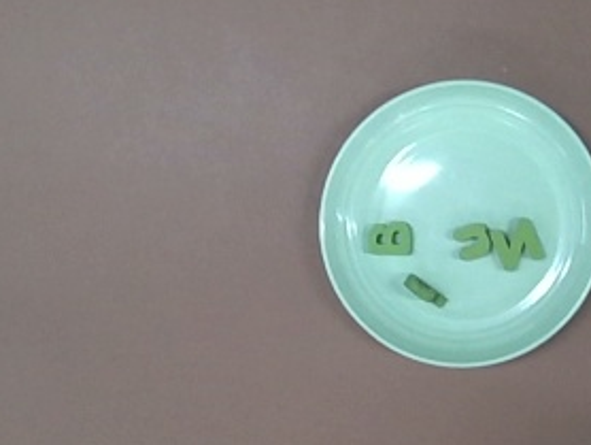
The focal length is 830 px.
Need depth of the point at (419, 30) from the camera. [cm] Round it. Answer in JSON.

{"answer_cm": 60}

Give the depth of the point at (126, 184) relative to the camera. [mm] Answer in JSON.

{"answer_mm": 652}

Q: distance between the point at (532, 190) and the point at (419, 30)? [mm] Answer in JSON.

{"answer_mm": 139}

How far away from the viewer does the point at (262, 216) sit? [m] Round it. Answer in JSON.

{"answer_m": 0.63}

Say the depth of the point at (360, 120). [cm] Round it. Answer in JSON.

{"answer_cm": 61}

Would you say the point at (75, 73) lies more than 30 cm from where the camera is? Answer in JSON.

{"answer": true}

